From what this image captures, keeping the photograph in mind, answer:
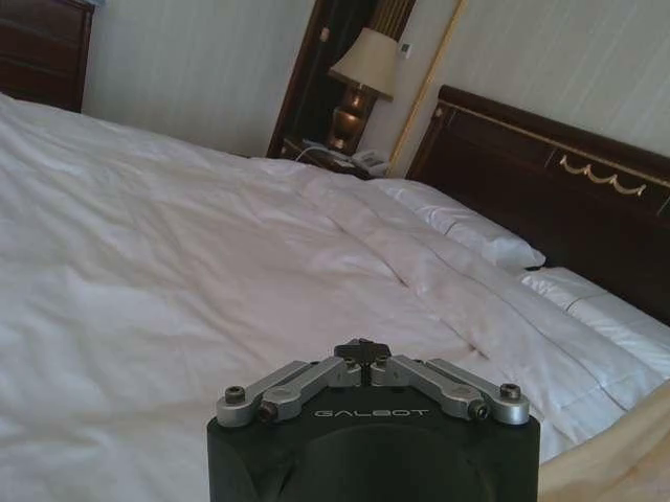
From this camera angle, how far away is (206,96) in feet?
10.88

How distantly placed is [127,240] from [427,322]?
637mm

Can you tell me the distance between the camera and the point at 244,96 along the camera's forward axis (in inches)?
136.81

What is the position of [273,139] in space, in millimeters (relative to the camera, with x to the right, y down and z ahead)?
(-575, -1070, 3767)

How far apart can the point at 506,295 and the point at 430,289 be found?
0.689ft

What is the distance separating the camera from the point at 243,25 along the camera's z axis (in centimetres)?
318.4

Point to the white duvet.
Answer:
(158, 263)

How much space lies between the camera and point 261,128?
145.60 inches

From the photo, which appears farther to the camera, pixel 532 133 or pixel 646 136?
pixel 532 133

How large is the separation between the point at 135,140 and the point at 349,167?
125.3 cm

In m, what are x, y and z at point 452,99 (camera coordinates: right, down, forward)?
(0.629, -0.849, 2.221)

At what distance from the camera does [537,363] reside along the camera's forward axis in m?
0.84

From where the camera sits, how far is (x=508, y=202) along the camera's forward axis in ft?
6.46

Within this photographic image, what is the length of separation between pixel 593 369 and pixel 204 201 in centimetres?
98.9

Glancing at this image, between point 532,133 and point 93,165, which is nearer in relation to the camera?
point 93,165

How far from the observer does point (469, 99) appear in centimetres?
214.2

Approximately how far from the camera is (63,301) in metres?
0.55

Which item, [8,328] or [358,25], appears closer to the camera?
[8,328]
